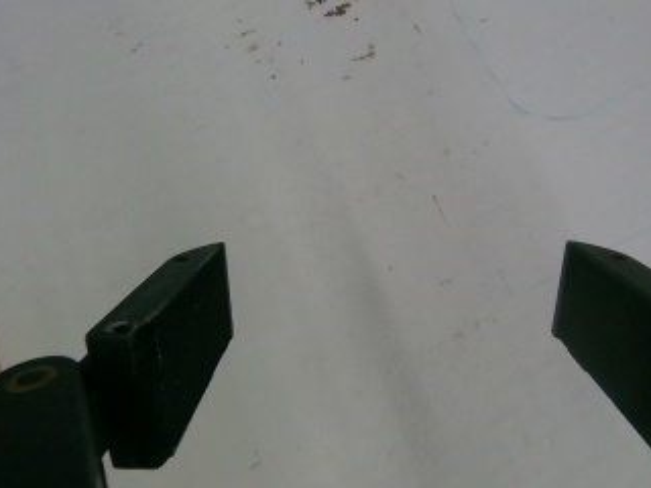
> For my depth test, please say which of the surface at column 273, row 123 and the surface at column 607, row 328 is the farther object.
surface at column 273, row 123
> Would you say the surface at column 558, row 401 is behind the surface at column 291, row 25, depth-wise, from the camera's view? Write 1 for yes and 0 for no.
0
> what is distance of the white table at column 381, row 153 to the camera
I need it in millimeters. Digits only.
238
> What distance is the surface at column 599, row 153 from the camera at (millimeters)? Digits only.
230
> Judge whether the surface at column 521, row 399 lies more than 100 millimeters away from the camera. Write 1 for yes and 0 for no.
1
